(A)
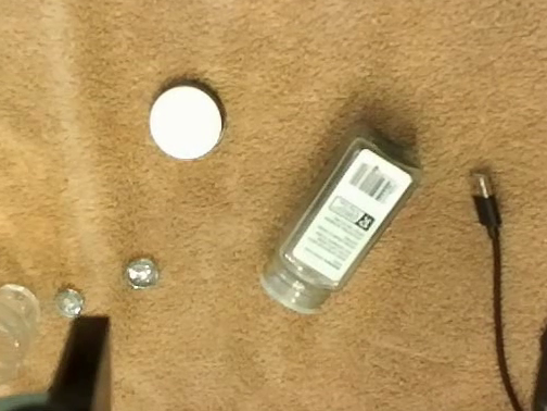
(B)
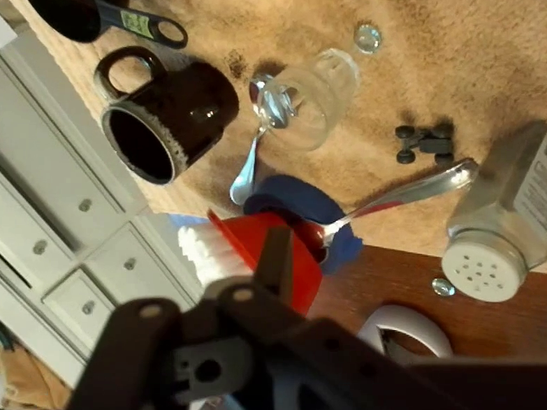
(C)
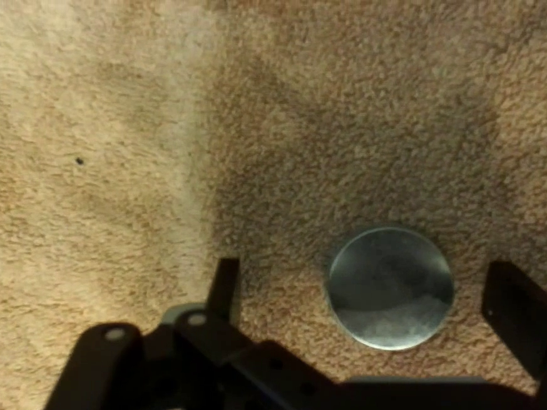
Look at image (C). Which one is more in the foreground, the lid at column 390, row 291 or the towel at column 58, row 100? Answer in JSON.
{"value": "lid"}
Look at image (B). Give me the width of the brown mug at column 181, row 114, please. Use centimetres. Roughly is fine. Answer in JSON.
{"value_cm": 10}
